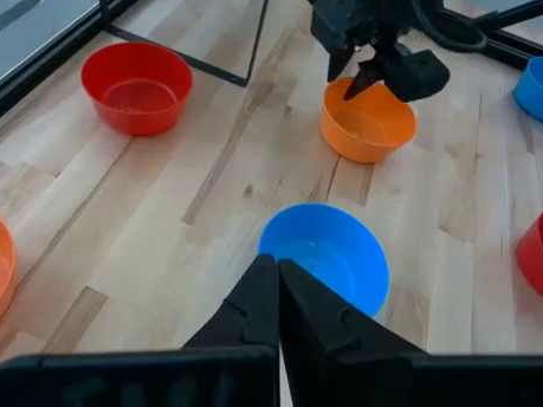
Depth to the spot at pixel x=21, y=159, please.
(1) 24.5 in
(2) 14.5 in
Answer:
(2)
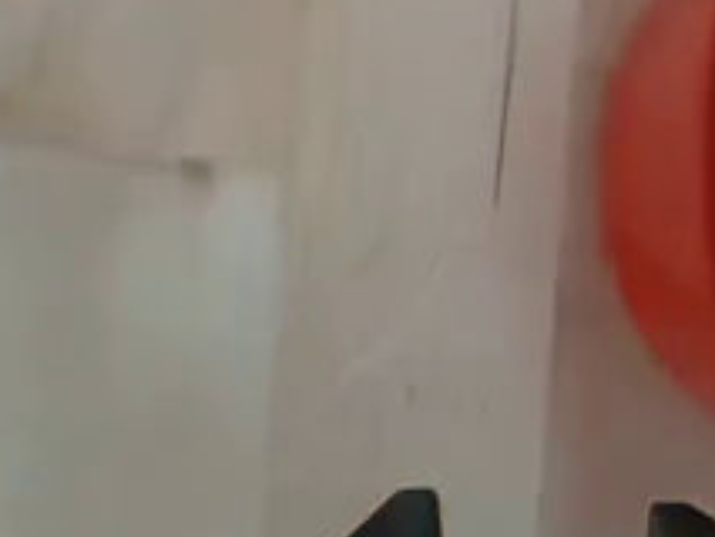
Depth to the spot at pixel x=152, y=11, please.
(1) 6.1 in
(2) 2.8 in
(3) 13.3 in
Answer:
(1)
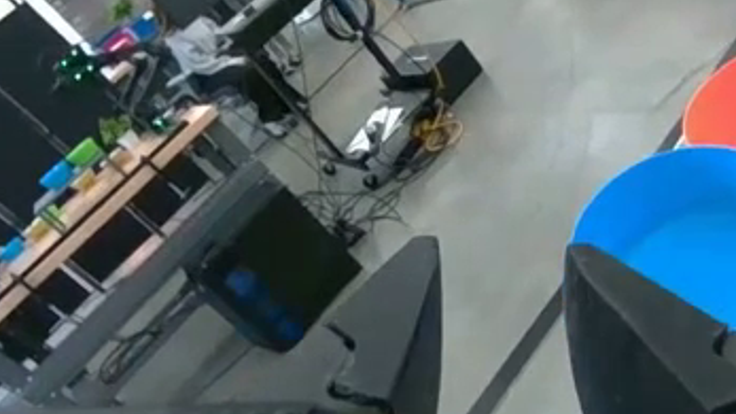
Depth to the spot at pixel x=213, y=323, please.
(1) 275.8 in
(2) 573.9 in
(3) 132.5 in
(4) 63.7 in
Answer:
(3)
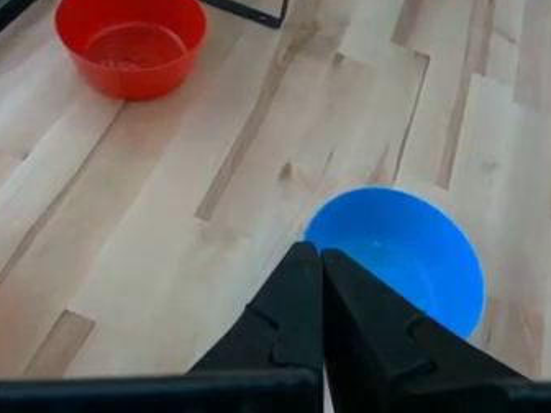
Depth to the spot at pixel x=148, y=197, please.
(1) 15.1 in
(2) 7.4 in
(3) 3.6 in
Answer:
(1)
